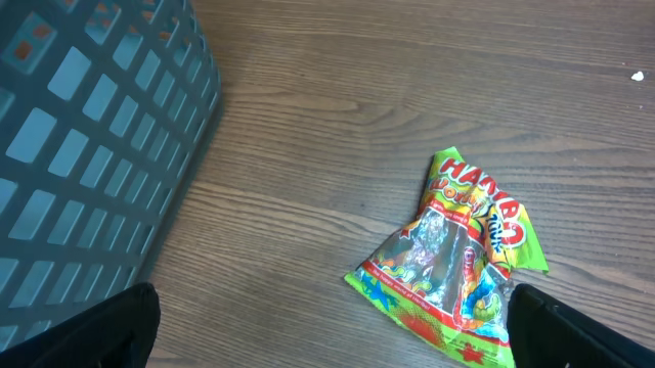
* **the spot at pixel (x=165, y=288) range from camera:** 0.32 metres
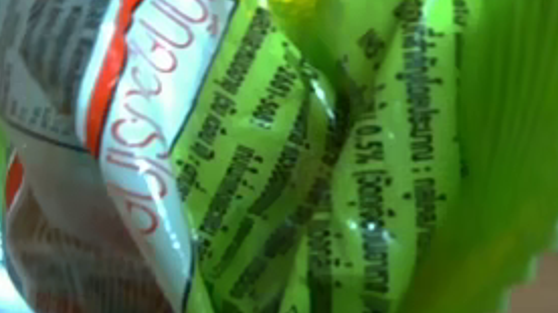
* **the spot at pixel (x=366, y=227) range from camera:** 0.08 metres
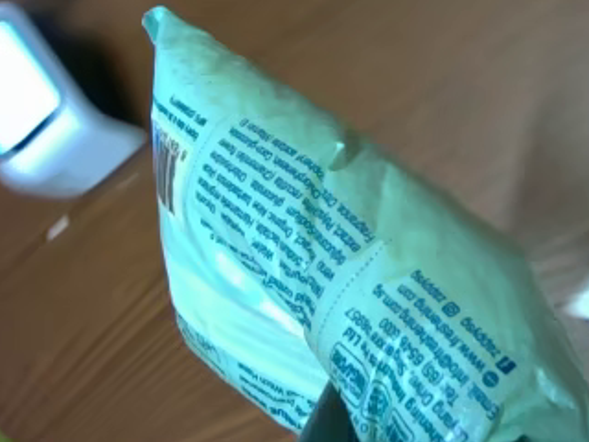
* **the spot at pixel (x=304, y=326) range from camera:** 0.09 metres
